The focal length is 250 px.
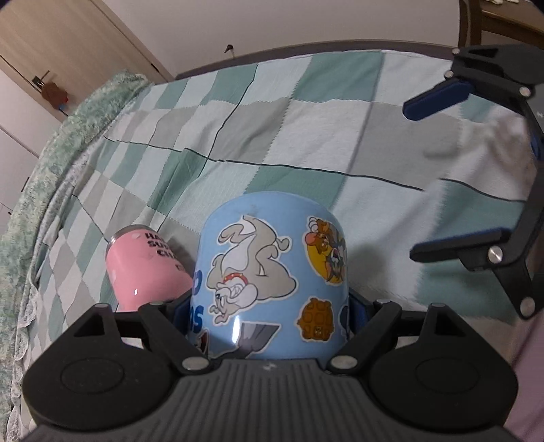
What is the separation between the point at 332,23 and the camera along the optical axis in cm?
99.5

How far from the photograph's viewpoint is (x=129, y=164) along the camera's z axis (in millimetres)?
469

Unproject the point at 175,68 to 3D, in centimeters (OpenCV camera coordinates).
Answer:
(-85.7, -141.8, 182.5)

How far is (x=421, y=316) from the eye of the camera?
85 millimetres

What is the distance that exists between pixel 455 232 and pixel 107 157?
0.75 metres

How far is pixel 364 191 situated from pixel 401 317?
0.15 meters

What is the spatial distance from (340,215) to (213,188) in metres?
0.17

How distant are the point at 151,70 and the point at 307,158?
2.23m

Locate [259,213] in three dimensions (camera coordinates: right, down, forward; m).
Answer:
(-0.005, -0.006, 0.108)

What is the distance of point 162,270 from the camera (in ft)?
0.72

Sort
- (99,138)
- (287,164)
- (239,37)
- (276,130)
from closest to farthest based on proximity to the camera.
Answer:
(287,164) < (276,130) < (99,138) < (239,37)

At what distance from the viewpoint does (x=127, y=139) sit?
21.27 inches

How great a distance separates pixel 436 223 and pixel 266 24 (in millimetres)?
1566

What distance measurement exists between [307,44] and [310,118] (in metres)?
1.33

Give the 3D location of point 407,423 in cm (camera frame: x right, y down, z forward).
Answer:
(2.9, 4.2, 3.6)

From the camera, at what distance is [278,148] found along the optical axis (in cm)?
29.0

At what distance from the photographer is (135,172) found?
0.44 m

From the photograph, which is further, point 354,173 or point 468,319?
point 354,173

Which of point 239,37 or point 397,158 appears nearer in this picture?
point 397,158

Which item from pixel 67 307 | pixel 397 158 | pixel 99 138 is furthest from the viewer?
pixel 99 138

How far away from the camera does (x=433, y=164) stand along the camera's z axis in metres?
0.20

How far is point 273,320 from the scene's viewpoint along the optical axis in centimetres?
8.8

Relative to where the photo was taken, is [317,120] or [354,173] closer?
[354,173]
